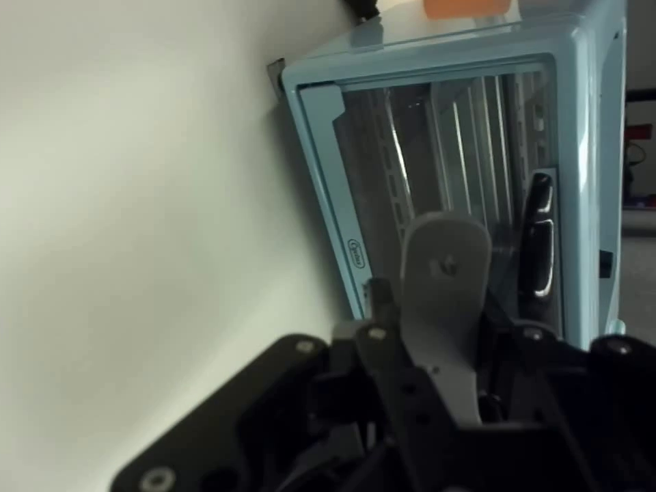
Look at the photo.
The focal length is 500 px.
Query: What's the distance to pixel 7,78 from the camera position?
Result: 21 centimetres
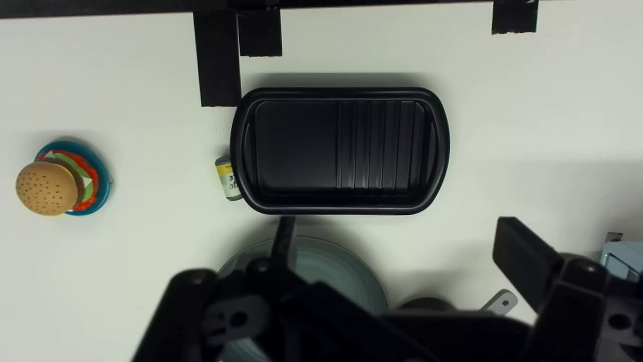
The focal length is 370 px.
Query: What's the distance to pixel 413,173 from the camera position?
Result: 47 centimetres
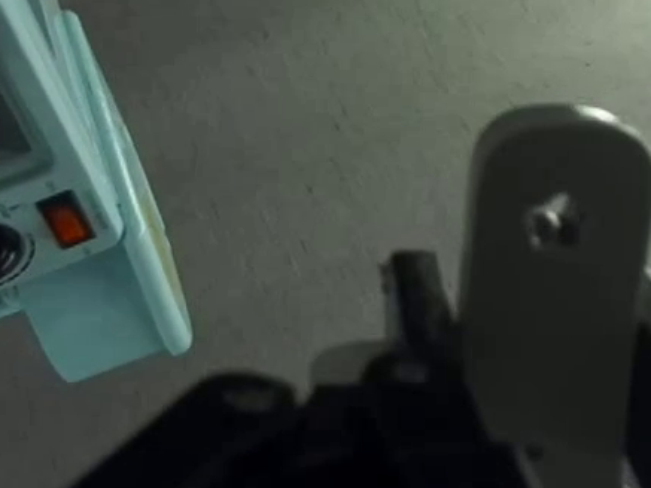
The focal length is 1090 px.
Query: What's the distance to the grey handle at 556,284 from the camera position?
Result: 14 centimetres
